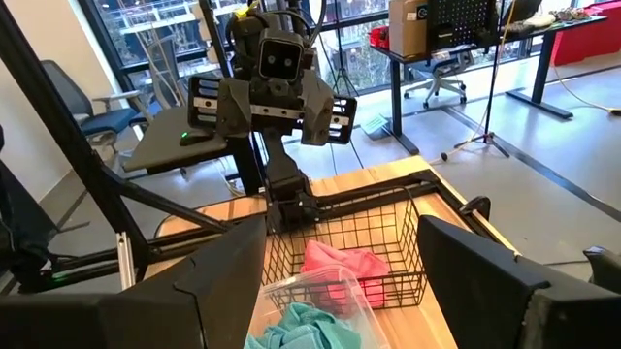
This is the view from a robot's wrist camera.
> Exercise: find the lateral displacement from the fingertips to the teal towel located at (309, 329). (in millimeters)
20 mm left.
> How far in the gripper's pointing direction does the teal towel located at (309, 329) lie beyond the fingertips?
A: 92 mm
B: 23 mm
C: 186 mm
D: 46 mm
C
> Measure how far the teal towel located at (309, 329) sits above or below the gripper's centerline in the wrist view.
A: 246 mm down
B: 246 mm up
A
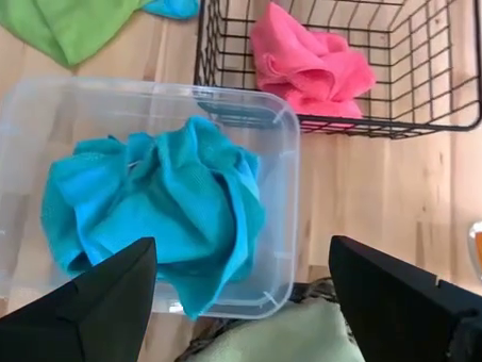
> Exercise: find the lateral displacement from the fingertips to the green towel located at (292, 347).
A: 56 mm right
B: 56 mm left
A
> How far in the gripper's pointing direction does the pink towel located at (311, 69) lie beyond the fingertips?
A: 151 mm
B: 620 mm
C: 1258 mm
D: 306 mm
D
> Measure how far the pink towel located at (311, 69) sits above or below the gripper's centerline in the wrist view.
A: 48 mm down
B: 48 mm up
B
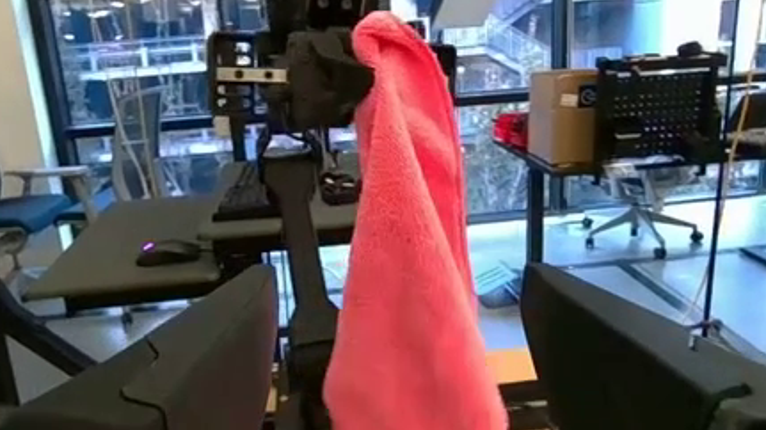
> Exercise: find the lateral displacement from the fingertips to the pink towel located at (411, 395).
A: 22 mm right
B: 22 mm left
A
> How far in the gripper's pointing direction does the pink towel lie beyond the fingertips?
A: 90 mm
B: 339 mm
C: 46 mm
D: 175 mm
D
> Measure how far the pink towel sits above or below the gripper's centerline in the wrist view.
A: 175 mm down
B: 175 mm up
A
